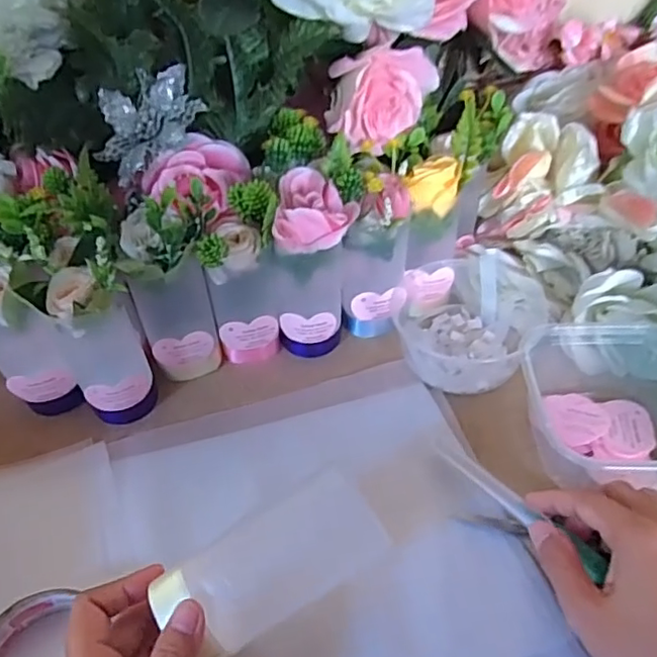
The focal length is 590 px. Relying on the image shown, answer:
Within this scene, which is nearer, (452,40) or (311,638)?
(311,638)

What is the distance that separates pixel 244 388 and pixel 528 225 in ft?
0.876

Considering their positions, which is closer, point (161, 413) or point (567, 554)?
point (567, 554)

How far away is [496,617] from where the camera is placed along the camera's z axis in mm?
339

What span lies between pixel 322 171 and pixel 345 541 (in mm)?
258

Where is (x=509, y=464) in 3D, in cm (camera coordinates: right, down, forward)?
(12.5, 9.4, 41.3)

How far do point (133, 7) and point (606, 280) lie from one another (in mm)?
389

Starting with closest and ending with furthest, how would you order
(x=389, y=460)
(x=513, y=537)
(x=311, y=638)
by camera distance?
1. (x=311, y=638)
2. (x=513, y=537)
3. (x=389, y=460)

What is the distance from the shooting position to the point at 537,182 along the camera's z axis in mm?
509

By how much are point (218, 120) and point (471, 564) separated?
0.362 m

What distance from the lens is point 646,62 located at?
0.478 metres

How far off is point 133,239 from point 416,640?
0.304 meters

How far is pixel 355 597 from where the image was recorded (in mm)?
335

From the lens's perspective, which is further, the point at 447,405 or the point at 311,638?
the point at 447,405

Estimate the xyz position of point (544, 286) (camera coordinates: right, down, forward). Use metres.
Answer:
(0.177, -0.034, 0.497)

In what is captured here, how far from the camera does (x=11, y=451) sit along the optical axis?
0.440 metres

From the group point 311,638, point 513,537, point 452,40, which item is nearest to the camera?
point 311,638

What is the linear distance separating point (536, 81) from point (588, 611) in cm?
42.5

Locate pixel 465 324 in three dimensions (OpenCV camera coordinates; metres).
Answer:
(0.112, -0.003, 0.493)

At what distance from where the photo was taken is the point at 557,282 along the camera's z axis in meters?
0.493

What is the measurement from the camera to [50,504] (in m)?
0.395

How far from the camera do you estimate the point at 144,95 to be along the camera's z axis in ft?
1.429

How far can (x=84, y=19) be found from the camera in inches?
15.51
